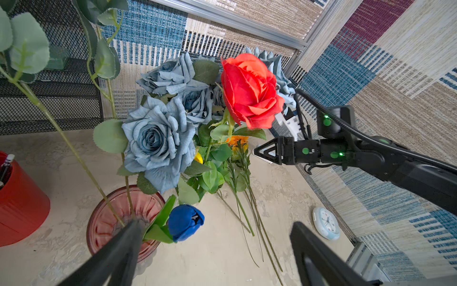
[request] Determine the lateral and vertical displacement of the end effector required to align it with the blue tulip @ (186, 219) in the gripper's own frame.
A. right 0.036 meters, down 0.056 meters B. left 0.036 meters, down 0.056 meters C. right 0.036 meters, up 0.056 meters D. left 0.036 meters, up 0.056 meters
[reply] B
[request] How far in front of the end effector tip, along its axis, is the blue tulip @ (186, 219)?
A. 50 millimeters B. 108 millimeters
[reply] A
